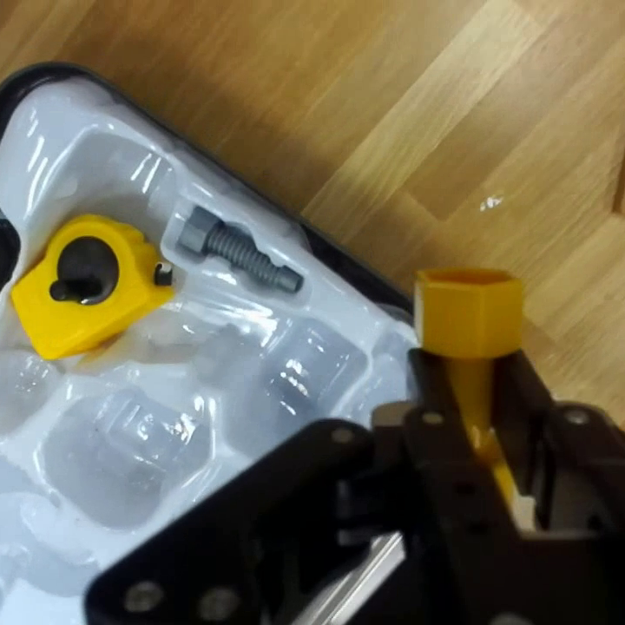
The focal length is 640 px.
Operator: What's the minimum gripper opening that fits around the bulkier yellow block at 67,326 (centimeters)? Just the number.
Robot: 6.6
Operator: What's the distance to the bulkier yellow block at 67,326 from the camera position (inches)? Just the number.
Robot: 10.8
